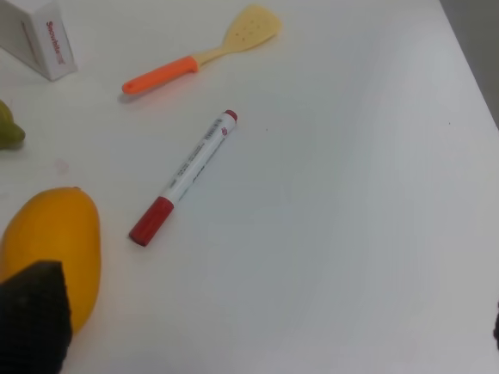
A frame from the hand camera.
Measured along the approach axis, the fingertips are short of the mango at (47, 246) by nineteen centimetres.
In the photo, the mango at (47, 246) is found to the left of the gripper.
